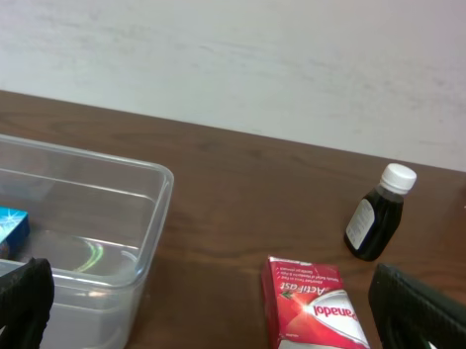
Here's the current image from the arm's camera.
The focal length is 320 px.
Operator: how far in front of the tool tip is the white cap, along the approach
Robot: about 22.4 cm
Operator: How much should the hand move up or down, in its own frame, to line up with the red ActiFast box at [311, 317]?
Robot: 13.6 cm down
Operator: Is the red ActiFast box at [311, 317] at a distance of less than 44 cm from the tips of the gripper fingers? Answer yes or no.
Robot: yes
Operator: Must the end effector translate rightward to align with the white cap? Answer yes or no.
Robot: yes
